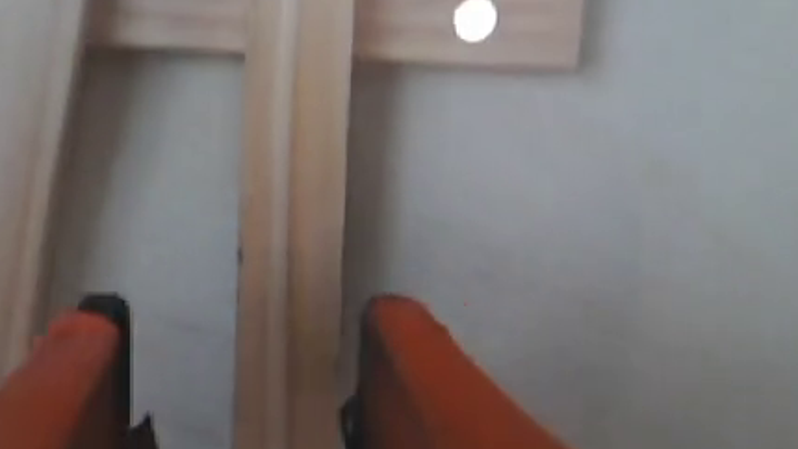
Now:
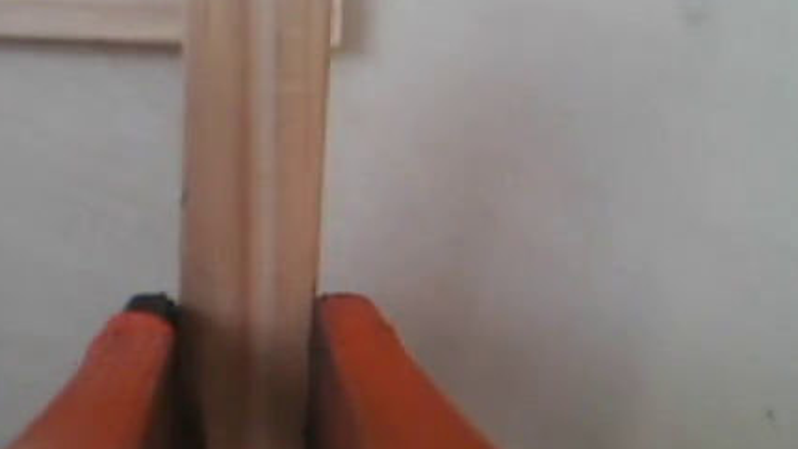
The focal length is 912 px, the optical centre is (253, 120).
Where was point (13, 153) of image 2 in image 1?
[237, 163]
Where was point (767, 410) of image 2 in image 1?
out of view
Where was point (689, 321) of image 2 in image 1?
out of view
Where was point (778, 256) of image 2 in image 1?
out of view
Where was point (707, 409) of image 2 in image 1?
out of view
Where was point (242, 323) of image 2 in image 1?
moved
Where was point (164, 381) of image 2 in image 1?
on the gripper
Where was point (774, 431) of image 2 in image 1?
out of view
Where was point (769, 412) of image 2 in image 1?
out of view
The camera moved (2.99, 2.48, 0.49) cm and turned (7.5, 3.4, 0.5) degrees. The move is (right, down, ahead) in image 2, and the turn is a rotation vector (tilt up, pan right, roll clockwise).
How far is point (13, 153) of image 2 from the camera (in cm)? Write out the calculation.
Same point in image 1: (237, 163)
Lens distortion: small
Corrected for the turn = (237, 163) rotated by (-7.5, -3.4, -0.5) degrees = (183, 285)
Disparity in x = 183 − 13 = 170 px
Pixels from centre = 183 − 253 = -70 px
Depth = (focal length × move right − pixels from centre × move ahead) / disparity = (912 × 2.99 − (-70) × 0.49) / 170 = (2726.88 − (-34.3)) / 170 = 2761.18 / 170 = 16.2 cm
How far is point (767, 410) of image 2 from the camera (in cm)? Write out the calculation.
Same point in image 1: out of view, so can't triangulate
Depth ≈ 15.9 cm
